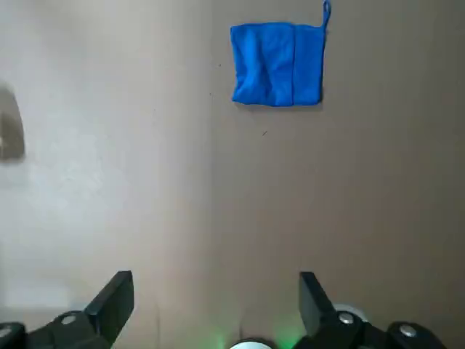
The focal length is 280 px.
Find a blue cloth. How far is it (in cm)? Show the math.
Pixel: (278, 56)
Edges: (234, 55), (322, 52)
Span in pixels = sqrt((322 - 234)**2 + (55 - 52)**2) = 88 px
Actual span ~ 16.7 cm
Depth = focal length * actual span / span in pixels = 280 * 16.7 / 88 = 53.1 cm
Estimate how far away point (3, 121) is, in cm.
57.4
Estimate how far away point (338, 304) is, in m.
0.662
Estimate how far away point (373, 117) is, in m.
0.557
